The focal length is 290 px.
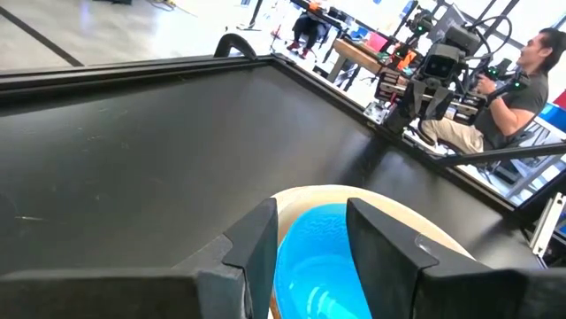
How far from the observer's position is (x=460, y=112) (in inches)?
20.37

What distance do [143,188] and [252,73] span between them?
46.0 cm

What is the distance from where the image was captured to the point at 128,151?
306mm

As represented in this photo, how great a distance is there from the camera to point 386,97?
1.847 ft

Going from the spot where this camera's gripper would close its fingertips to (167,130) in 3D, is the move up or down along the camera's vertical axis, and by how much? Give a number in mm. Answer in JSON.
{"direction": "up", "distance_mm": 59}

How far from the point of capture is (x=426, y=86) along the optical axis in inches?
19.98

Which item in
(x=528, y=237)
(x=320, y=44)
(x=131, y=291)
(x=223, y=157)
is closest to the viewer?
(x=131, y=291)

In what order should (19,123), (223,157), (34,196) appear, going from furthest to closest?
(223,157) > (19,123) > (34,196)

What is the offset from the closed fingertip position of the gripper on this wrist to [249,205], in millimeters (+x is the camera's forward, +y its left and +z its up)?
(212, 50, -29)

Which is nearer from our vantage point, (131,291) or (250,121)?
(131,291)

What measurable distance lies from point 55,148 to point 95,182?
5.7 cm

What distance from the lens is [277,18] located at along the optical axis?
3497mm

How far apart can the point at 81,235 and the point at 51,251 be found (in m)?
0.021

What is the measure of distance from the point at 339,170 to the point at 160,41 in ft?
8.053

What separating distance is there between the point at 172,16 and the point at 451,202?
131.10 inches

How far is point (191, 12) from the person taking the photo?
333.1 centimetres

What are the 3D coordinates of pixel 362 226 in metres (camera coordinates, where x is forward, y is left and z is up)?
(0.089, -0.024, -0.020)

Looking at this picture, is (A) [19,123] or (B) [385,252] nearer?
(B) [385,252]

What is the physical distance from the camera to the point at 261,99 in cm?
57.4

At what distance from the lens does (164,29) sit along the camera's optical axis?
2629mm

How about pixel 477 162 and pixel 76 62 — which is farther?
pixel 76 62

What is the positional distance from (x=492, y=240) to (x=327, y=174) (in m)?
0.359

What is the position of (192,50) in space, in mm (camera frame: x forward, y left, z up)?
(2547, 832, 1002)

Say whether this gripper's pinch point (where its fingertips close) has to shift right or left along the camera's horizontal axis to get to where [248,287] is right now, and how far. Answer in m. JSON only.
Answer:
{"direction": "left", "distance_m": 0.018}

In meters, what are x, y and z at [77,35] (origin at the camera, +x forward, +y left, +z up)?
(1.870, 1.375, 0.840)

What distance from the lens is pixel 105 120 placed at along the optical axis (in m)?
0.329

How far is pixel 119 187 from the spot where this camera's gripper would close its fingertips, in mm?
225
